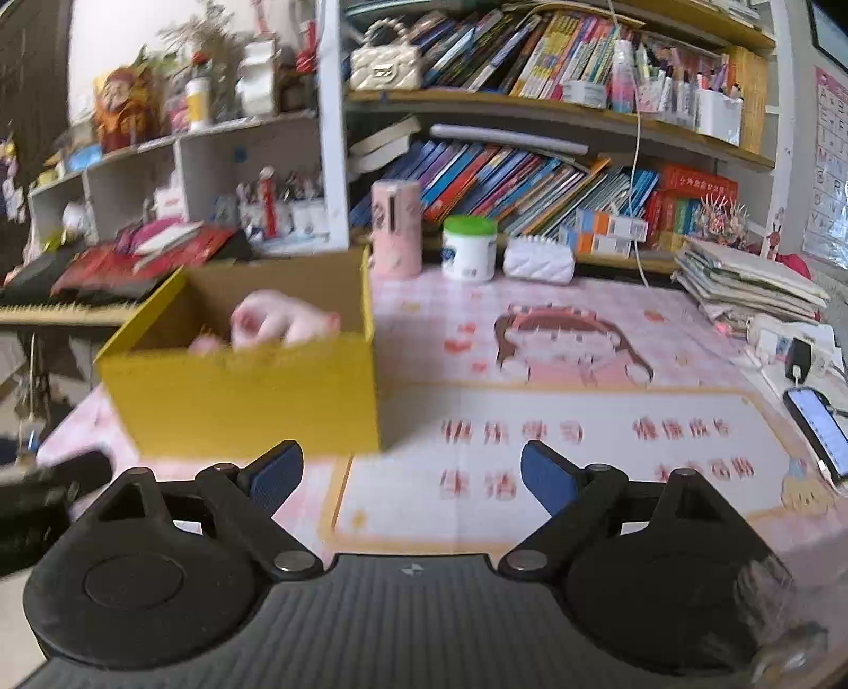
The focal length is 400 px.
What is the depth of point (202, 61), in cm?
72.3
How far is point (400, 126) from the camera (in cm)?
66.6
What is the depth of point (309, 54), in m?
0.632
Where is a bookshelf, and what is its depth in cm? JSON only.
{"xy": [557, 106], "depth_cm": 56.5}
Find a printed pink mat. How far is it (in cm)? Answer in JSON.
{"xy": [583, 435], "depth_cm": 34.7}
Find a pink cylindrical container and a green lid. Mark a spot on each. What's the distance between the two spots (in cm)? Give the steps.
Pink cylindrical container: pixel (396, 228), depth ≈ 62.4 cm
Green lid: pixel (470, 226), depth ≈ 61.9 cm
Difference across the image ≈ 12.0 cm
Depth difference = 62.4 - 61.9 = 0.5 cm
Total distance = √(difference across the image² + depth difference²) = √(12.0² + 0.5²) = 12.0 cm
